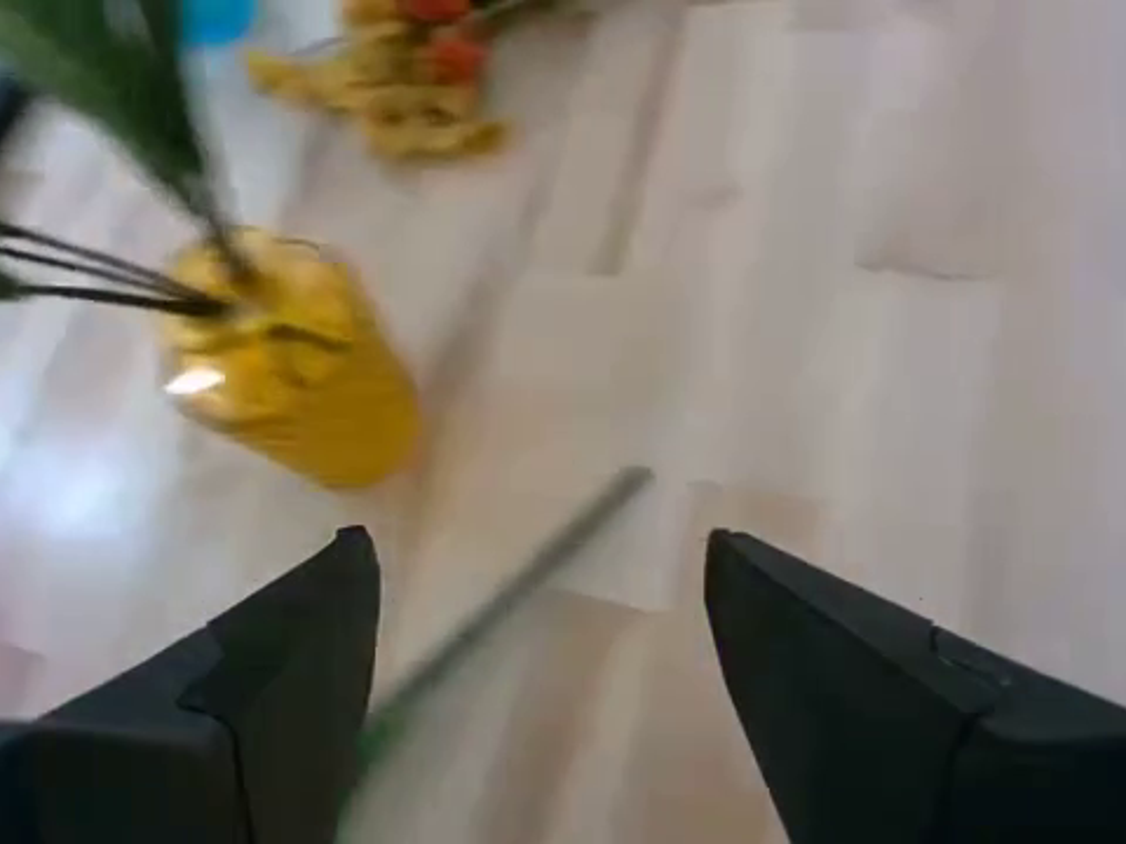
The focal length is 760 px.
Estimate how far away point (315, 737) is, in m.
0.077
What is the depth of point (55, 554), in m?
0.332
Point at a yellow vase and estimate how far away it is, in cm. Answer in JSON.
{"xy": [285, 371], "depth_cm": 23.9}
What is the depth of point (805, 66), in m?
0.326
